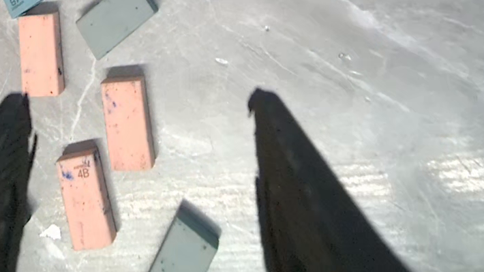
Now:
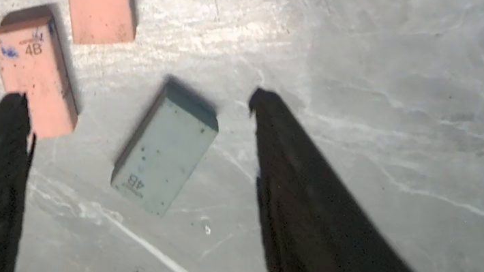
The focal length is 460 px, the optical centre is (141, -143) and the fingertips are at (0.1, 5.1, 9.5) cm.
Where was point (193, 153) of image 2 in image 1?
[198, 267]
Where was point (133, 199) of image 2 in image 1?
out of view
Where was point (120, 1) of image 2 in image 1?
[140, 136]
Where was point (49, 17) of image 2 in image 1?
[94, 148]
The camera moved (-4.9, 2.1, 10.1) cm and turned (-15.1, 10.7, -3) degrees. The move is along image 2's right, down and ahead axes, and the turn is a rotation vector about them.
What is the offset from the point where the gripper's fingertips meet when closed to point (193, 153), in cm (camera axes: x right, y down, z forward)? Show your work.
Same point in image 1: (198, 267)
Lens distortion: small
With the camera's turn undone = (198, 267) rotated by (15.1, -10.7, 3) degrees = (94, 87)
Disparity in x = 94 - 193 = -99 px
Pixels from centre = 94 - 141 = -47 px
Depth = (focal length * move right - pixels from centre * move ahead) / disparity = (460 * (-4.9) - (-47) * 10.1) / (-99) = (-2254 - (-474.7)) / (-99) = -1779.3 / (-99) = 18.0 cm
Right of the camera ≈ 2.0 cm
Down from the camera ≈ 10.8 cm
From the fingertips = (right, down, depth) - fingertips = (2.0, 10.8, 18.0) - (0.1, 5.1, 9.5) = (1.9, 5.7, 8.5) cm
Would closing now pinch that exact spot? no
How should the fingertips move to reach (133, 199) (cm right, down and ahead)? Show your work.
Same point in image 1: out of view, so can't triangulate
Depth by eye ≈ 19.0 cm
Right of the camera ≈ -0.3 cm
Down from the camera ≈ 13.2 cm
From the fingertips = (right, down, depth) - fingertips = (-0.3, 13.2, 19.0) - (0.1, 5.1, 9.5) = (-0.4, 8.1, 9.5) cm
Would closing now pinch that exact spot? no
